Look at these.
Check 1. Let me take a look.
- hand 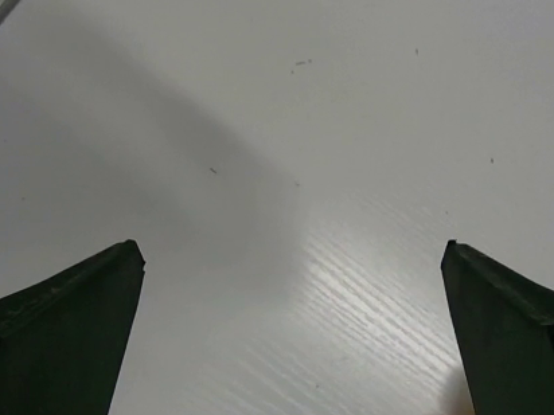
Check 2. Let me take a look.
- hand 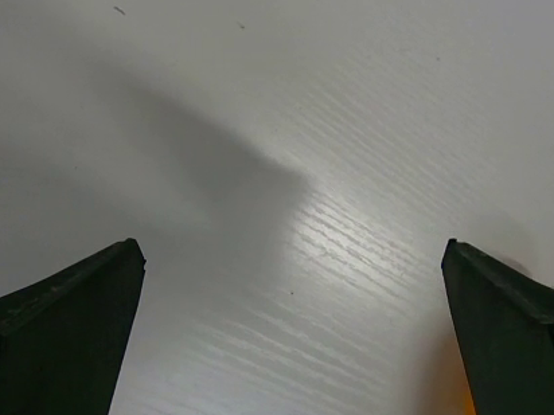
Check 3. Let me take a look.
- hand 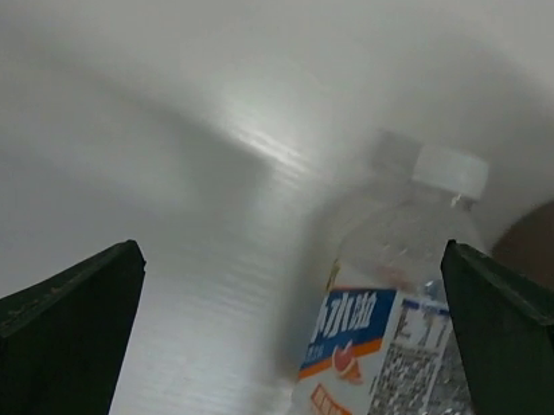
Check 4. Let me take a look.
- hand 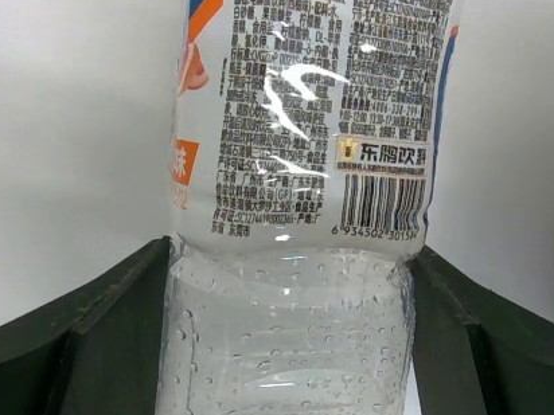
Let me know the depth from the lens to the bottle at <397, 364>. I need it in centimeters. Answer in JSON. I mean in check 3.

{"result_cm": 19.7}

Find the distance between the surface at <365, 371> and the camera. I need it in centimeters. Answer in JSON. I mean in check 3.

{"result_cm": 20.2}

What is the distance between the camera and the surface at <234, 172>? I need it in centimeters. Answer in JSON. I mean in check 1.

{"result_cm": 26.7}

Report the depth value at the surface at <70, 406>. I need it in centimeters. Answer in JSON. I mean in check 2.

{"result_cm": 11.2}

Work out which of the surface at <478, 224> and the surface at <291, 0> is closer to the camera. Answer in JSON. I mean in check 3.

{"result": "surface at <291, 0>"}

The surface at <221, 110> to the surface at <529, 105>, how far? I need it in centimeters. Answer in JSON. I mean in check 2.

{"result_cm": 13.9}

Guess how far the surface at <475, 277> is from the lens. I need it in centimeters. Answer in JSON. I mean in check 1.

{"result_cm": 12.0}

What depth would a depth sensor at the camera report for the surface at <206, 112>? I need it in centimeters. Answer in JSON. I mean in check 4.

{"result_cm": 11.3}

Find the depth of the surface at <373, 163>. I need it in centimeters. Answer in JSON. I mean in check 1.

{"result_cm": 27.5}

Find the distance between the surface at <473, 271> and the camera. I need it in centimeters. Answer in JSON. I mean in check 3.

{"result_cm": 12.1}

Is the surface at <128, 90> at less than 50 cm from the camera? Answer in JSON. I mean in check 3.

{"result": true}

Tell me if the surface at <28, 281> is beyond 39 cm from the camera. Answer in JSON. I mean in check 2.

{"result": false}

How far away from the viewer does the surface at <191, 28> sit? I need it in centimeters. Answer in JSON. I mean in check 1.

{"result_cm": 26.3}

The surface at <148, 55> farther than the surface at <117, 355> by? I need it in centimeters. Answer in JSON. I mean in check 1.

{"result_cm": 12.5}

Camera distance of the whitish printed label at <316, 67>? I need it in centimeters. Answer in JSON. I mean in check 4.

{"result_cm": 10.8}

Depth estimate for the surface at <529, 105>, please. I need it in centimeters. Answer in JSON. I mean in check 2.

{"result_cm": 22.9}

